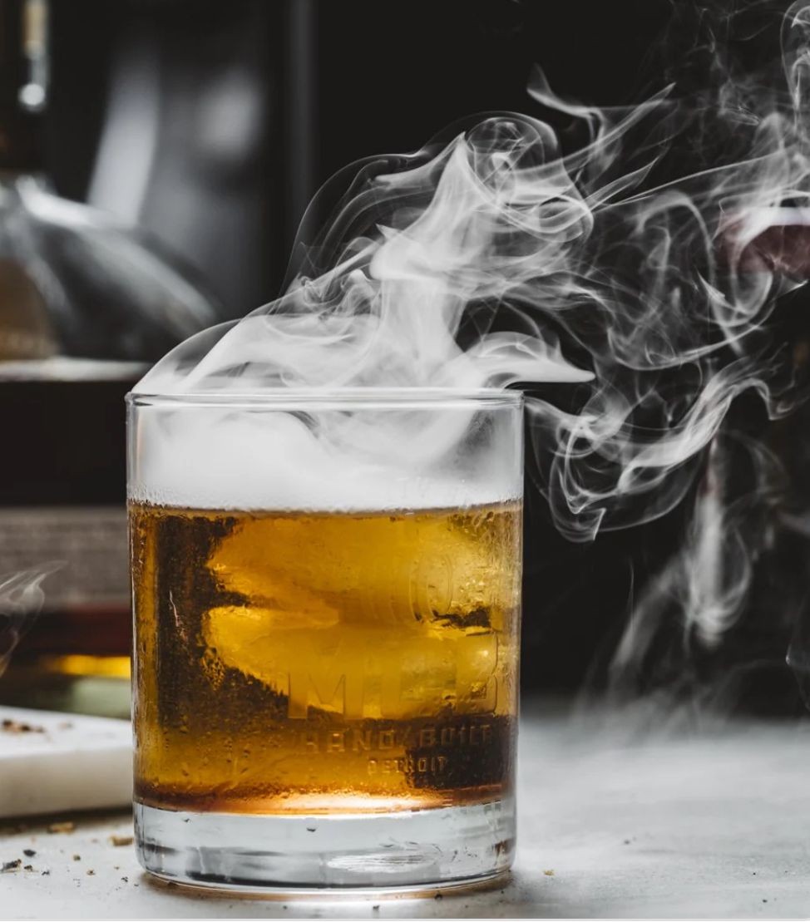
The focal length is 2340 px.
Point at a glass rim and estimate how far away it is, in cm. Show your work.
Position in the image: (335, 396)
Edge pixels: (125, 398), (523, 396)
Size in the image = sqrt((523 - 125)^2 + (398 - 396)^2) = 398 px
Physical size: about 8.3 cm
Depth = focal length * physical size / size in the image = 2340 * 8.3 / 398 = 48.8 cm
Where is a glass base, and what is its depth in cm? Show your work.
Position in the image: (328, 847)
Edge pixels: (137, 850), (514, 847)
Size in the image = sqrt((514 - 137)^2 + (850 - 847)^2) = 377 px
Physical size: about 7.8 cm
Depth = focal length * physical size / size in the image = 2340 * 7.8 / 377 = 48.4 cm
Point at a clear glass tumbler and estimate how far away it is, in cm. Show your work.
Position in the image: (327, 636)
Edge pixels: (323, 887), (330, 392)
Size in the image = sqrt((330 - 323)^2 + (887 - 392)^2) = 495 px
Physical size: about 10.3 cm
Depth = focal length * physical size / size in the image = 2340 * 10.3 / 495 = 48.7 cm
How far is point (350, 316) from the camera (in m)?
0.551
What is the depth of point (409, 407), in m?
0.484
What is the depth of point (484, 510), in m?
0.497
